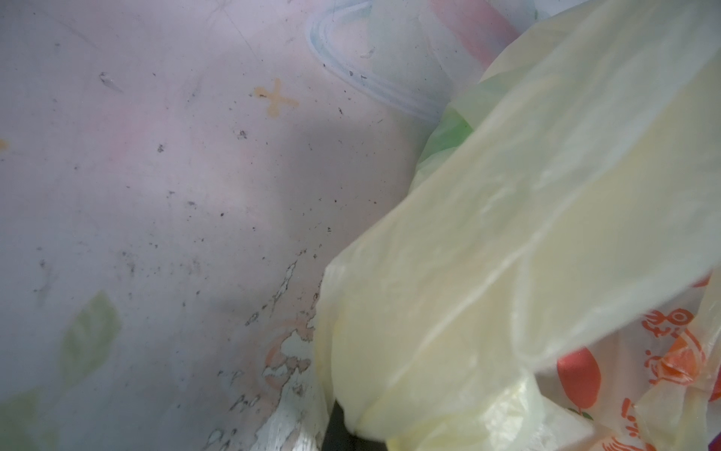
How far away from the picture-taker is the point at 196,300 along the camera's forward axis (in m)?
0.11

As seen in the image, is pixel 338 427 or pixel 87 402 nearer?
pixel 338 427

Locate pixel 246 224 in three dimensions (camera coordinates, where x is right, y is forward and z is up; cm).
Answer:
(-5.3, 12.7, 0.7)

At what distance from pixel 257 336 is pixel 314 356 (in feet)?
0.10

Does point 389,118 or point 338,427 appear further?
point 389,118

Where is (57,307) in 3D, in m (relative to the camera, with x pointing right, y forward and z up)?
(-0.113, 0.096, -0.024)

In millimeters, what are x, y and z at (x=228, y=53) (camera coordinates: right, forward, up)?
(-68, 139, 96)

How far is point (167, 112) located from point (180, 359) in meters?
0.11

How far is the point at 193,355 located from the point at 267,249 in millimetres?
53

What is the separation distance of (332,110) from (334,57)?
0.04 metres

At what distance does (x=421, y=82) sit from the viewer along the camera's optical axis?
0.19 metres

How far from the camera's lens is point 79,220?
103 mm

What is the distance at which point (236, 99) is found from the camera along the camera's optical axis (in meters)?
0.14

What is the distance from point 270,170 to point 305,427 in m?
0.12

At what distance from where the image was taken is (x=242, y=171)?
0.428 ft

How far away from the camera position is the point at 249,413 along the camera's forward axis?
4.47 inches

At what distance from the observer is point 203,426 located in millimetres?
107

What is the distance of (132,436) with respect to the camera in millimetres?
98

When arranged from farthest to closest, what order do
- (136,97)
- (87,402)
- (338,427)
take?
(136,97), (87,402), (338,427)

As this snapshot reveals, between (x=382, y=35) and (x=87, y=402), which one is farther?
(x=382, y=35)

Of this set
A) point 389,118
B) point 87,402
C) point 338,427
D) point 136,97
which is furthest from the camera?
point 389,118

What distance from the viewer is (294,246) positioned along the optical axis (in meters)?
0.13

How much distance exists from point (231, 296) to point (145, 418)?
0.172 feet
